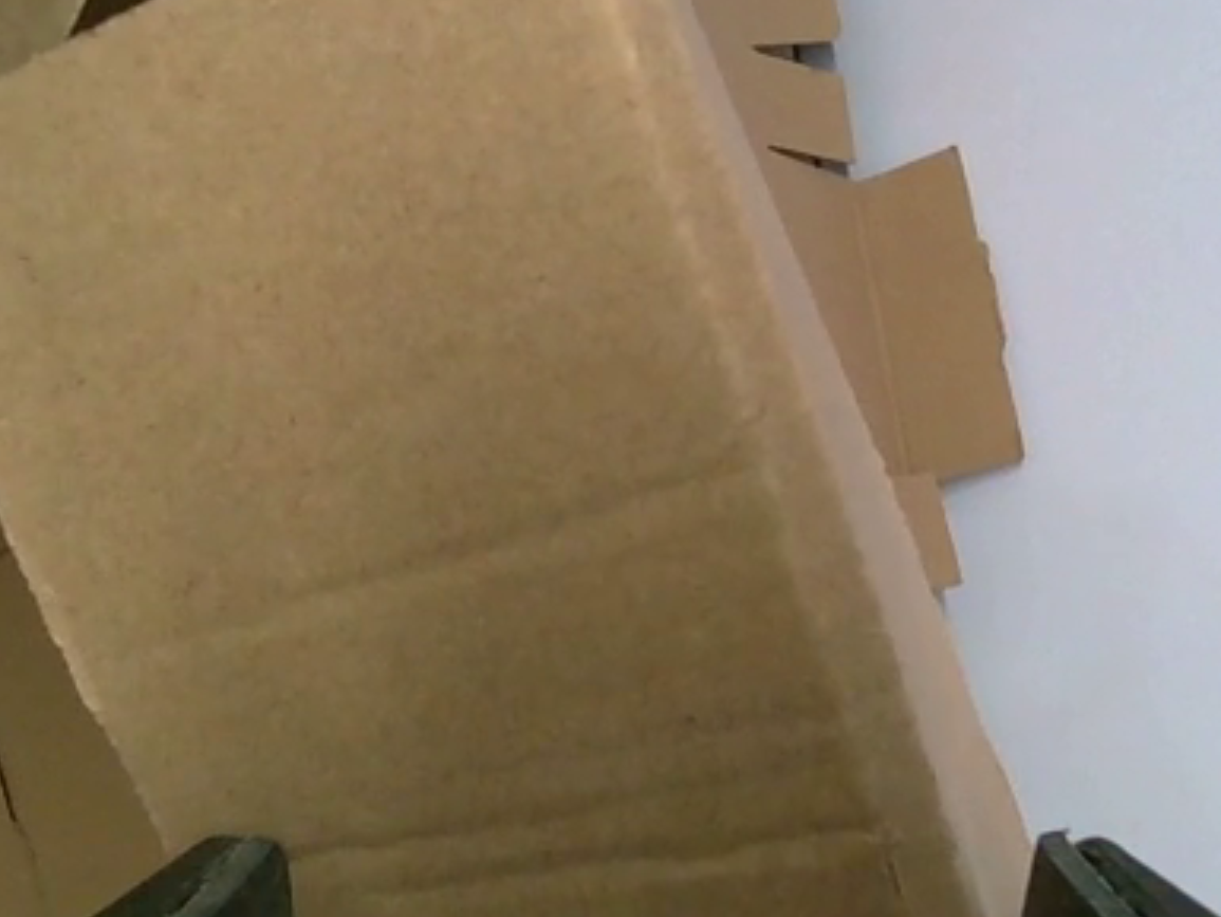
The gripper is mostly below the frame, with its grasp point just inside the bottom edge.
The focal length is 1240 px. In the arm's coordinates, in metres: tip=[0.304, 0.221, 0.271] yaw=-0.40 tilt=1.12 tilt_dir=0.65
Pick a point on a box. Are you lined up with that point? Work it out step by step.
Box: pixel (299, 423)
Spot straight below the gripper: (654, 910)
Error right in the picture ≈ -0.034 m
Error up in the picture ≈ 0.030 m
Picture right, in the arm's axes = (cos(yaw), sin(yaw)) = (cos(-0.40), sin(-0.40)) = (0.921, -0.389)
Picture up, in the arm's axes = (-sin(yaw), cos(yaw)) = (0.389, 0.921)
Move = error right · picture right + error up · picture up = -0.034 · (0.921, -0.389) + 0.030 · (0.389, 0.921) = (-0.020, 0.041) m
New position = tip + move = (0.304, 0.221) + (-0.020, 0.041) = (0.284, 0.262) m
Distance to move = √((-0.020)² + 0.041²) = 0.046 m
Lined up (within 0.02 m)? 0.046 ≥ 0.02, so no
